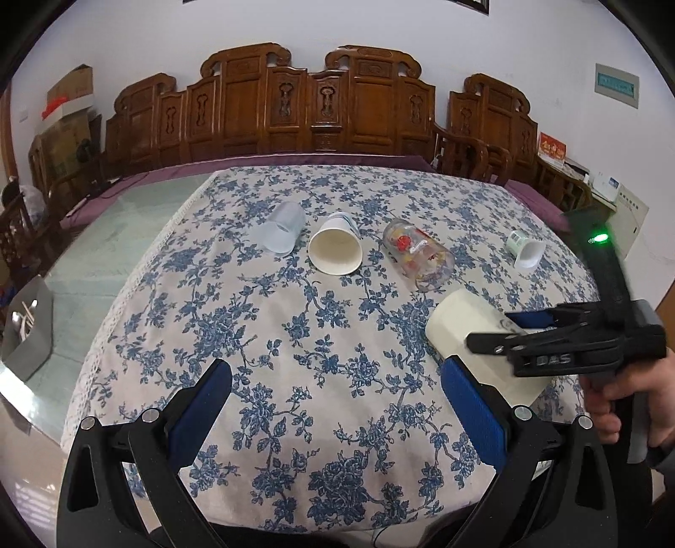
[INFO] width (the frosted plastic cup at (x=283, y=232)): 5.5 centimeters
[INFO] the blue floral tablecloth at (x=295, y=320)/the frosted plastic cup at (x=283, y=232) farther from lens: the frosted plastic cup
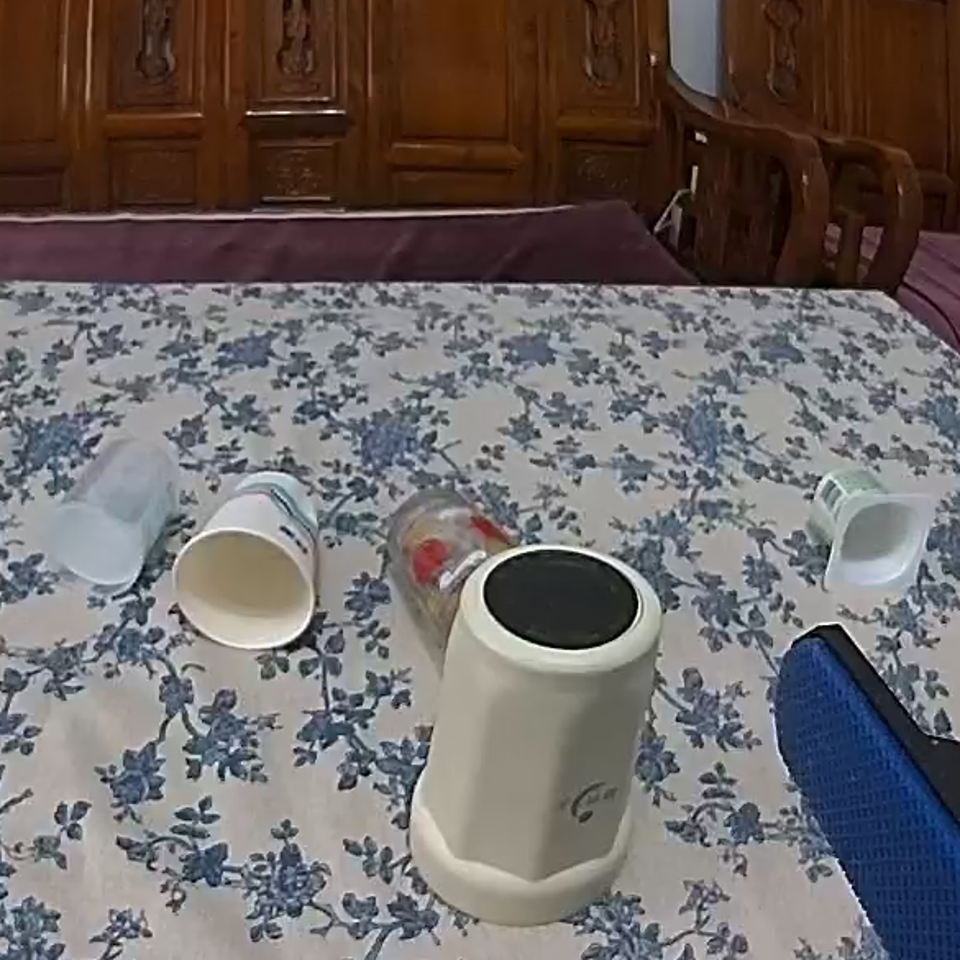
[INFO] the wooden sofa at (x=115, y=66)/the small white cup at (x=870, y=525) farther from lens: the wooden sofa
